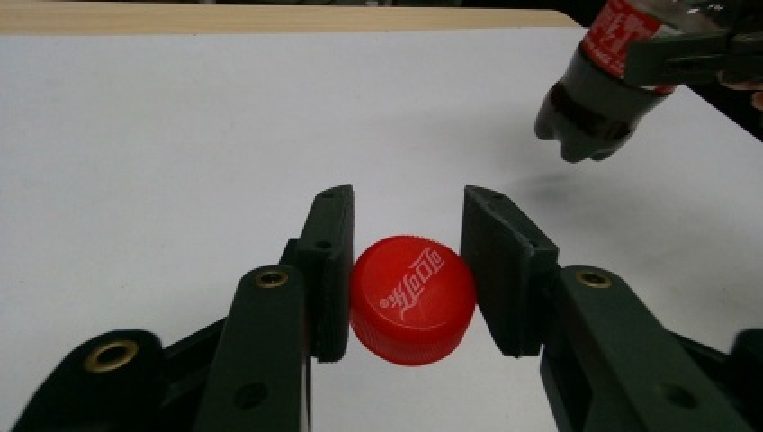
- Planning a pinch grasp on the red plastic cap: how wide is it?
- About 2.9 cm
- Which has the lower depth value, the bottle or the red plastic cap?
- The red plastic cap
